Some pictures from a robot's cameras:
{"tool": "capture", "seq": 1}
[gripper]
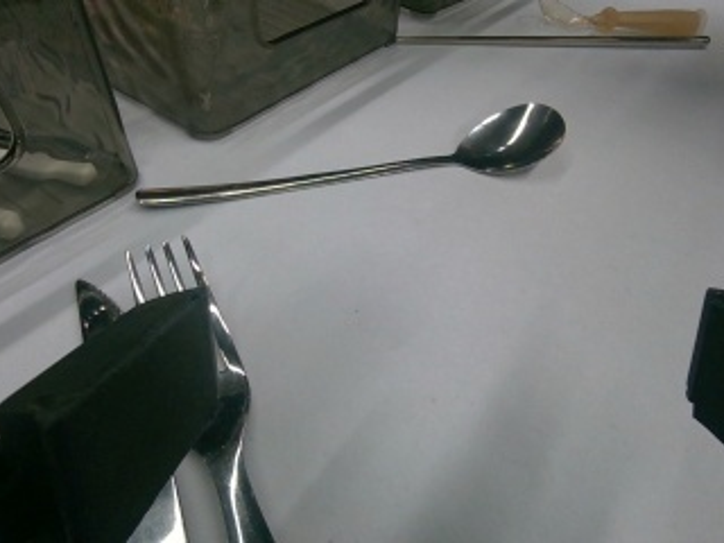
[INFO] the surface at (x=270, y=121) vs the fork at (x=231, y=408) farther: the surface at (x=270, y=121)
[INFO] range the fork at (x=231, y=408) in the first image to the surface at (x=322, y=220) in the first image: 3 inches
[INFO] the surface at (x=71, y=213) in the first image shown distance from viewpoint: 7 inches
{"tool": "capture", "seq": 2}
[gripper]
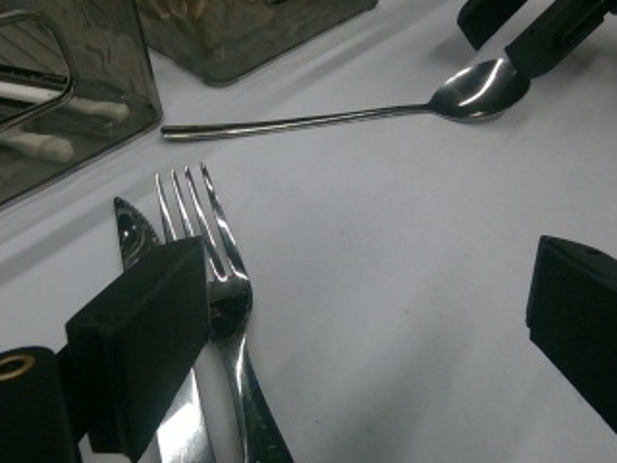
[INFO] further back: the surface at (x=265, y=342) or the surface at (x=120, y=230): the surface at (x=120, y=230)
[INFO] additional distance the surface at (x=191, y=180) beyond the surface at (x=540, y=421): 2 inches
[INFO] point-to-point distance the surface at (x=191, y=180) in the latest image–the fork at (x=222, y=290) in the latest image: 2 inches
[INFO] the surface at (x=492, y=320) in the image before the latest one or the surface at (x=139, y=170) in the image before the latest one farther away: the surface at (x=139, y=170) in the image before the latest one
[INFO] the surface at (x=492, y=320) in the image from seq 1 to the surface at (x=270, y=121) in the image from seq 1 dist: 6 inches
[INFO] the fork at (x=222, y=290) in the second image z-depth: 6 inches
